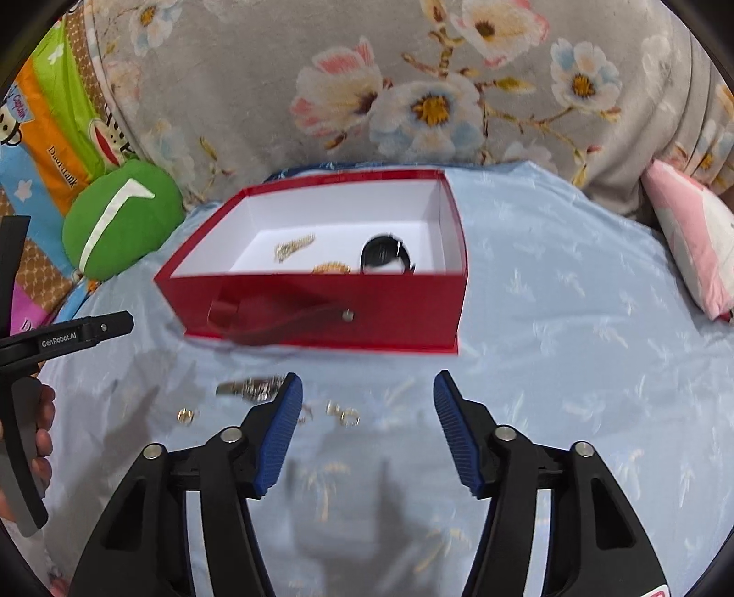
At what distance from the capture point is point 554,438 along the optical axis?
18.0 centimetres

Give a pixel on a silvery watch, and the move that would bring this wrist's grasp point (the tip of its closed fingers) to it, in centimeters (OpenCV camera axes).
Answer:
(249, 387), offset (-11.2, 3.7, 11.3)

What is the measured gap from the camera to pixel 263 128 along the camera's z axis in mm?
463

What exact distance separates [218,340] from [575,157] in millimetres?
697

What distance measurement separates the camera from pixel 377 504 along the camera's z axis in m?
0.169

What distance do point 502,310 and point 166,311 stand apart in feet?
1.508

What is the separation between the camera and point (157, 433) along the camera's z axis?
0.212 meters

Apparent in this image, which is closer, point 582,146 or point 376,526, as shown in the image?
point 376,526

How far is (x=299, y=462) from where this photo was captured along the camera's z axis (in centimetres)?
19.6

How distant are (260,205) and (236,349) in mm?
272

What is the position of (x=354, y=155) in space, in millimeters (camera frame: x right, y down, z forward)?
(-28, -309, 518)

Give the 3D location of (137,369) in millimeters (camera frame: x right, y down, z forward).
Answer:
(-304, 80, 276)

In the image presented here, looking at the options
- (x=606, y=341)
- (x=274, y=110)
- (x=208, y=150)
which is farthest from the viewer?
(x=208, y=150)

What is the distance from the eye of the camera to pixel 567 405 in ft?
0.651

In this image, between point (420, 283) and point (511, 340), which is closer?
point (420, 283)

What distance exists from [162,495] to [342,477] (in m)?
0.165

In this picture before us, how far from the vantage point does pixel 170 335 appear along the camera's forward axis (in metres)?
0.316

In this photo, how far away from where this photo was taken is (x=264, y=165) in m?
0.540
